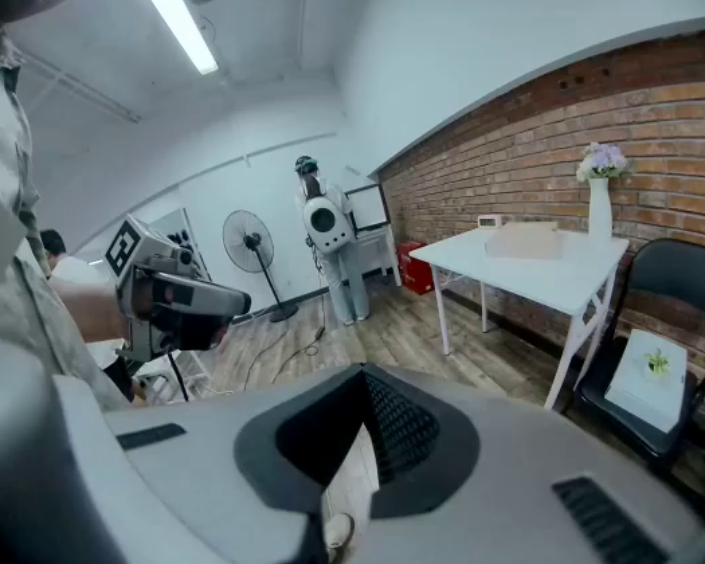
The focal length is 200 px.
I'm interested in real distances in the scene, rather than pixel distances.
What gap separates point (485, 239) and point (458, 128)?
0.800m

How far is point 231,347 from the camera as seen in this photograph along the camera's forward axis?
2.376 meters

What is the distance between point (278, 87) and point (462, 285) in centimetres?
346.9

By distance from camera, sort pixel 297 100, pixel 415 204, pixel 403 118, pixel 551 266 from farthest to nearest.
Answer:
1. pixel 297 100
2. pixel 415 204
3. pixel 403 118
4. pixel 551 266

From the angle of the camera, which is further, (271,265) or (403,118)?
(271,265)

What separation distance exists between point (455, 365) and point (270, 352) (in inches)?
69.08

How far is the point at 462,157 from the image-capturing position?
3.604 ft

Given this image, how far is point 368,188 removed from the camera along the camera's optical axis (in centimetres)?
205.9

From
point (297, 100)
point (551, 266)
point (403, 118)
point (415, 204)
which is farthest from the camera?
point (297, 100)

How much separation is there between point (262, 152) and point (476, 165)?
2615 mm

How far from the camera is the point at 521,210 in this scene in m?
0.841

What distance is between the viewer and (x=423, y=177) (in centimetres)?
162.6

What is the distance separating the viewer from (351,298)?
6.806 feet

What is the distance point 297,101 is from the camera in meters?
2.204

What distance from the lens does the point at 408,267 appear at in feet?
7.147

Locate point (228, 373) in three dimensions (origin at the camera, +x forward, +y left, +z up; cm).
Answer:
(184.6, 126.8, -95.4)

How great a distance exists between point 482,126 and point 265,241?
258.2cm

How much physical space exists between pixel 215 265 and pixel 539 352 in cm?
360.7

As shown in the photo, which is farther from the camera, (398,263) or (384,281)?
(384,281)

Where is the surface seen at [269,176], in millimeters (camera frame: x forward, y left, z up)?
(2462, 1150, 1416)

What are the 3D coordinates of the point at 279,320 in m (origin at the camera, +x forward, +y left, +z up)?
(2.674, 0.981, -0.523)

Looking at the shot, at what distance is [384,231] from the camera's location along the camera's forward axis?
2263 mm

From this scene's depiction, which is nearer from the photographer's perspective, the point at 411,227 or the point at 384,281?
the point at 411,227
